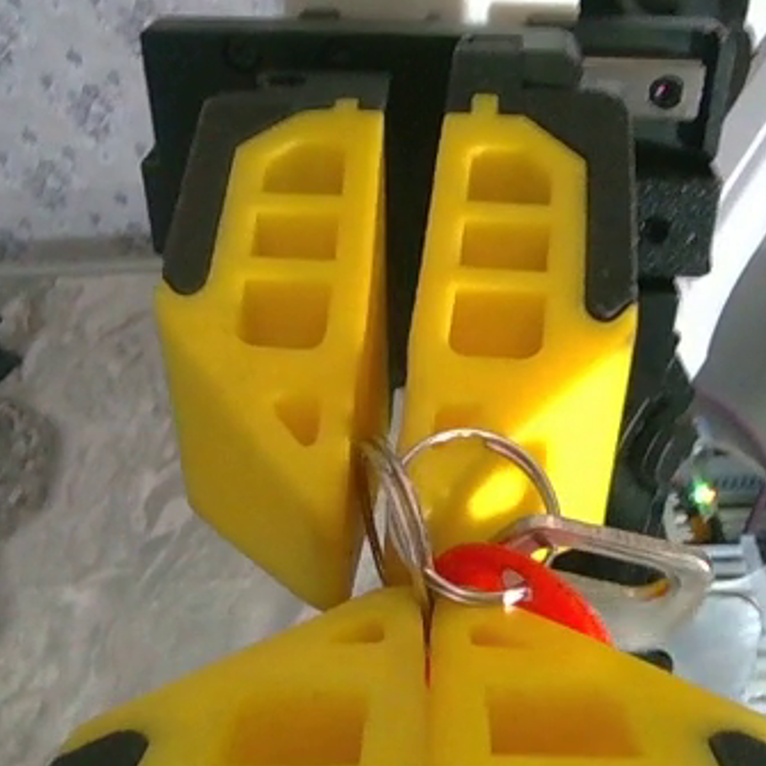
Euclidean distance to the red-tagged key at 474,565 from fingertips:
1.2 centimeters
